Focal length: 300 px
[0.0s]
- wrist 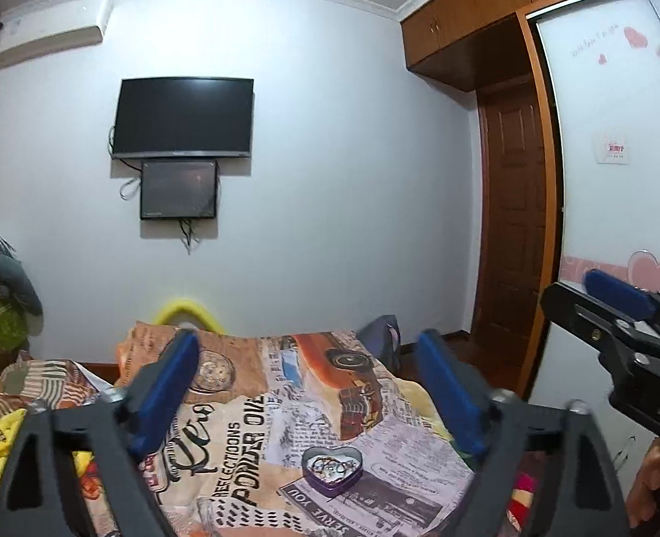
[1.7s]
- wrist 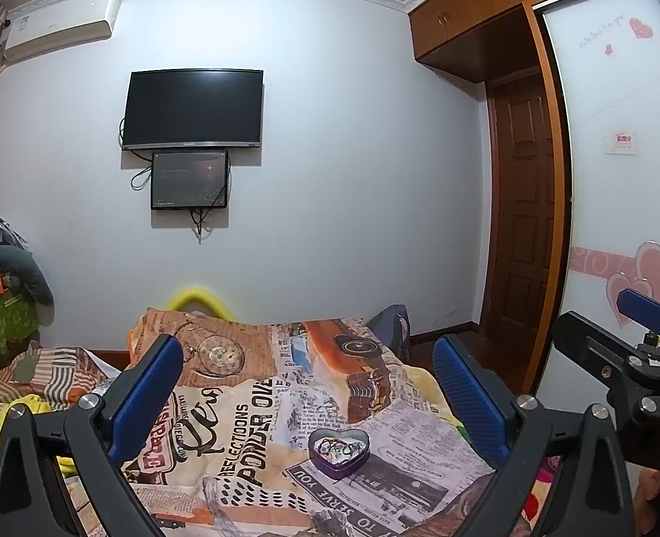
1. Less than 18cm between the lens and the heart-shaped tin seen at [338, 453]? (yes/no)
No
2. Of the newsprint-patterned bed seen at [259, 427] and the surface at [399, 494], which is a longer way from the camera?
The newsprint-patterned bed seen at [259, 427]
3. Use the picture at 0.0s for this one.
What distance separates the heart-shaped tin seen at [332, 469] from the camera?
41cm
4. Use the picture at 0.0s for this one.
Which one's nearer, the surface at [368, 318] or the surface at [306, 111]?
The surface at [306, 111]
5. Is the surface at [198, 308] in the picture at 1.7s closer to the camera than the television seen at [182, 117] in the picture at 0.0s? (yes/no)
No
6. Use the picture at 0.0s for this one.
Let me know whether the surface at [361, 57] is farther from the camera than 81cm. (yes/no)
Yes
